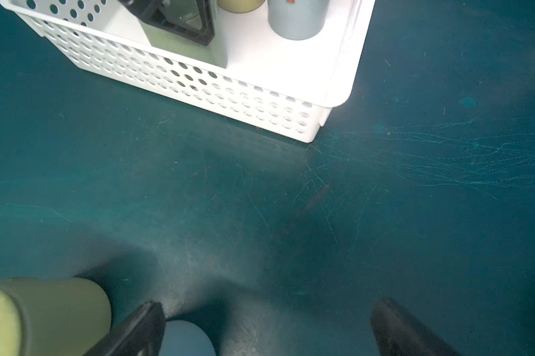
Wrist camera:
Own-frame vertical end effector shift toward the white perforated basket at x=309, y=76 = up
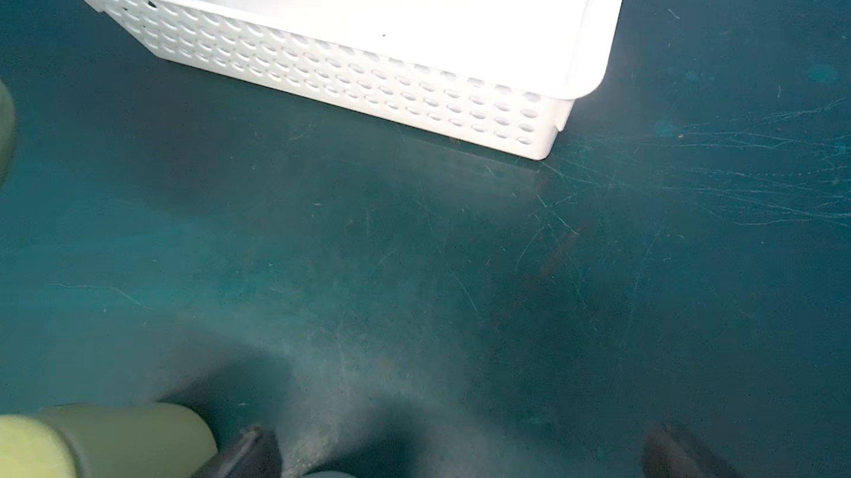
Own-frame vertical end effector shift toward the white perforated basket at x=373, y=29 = up
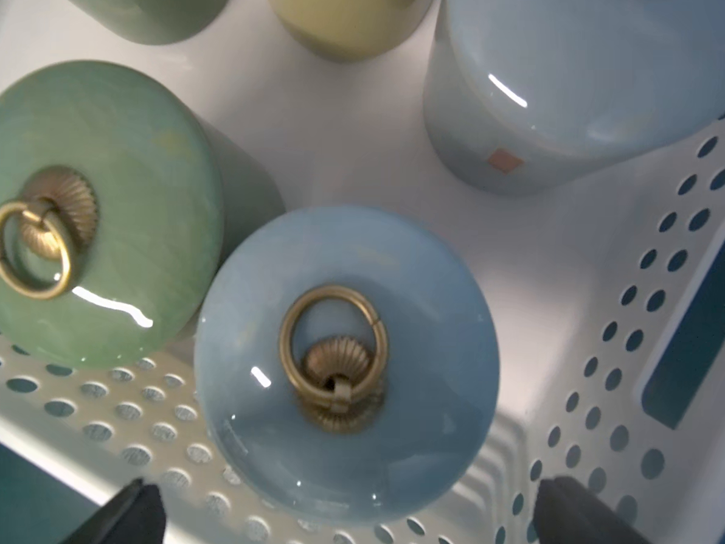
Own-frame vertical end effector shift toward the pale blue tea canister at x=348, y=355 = up
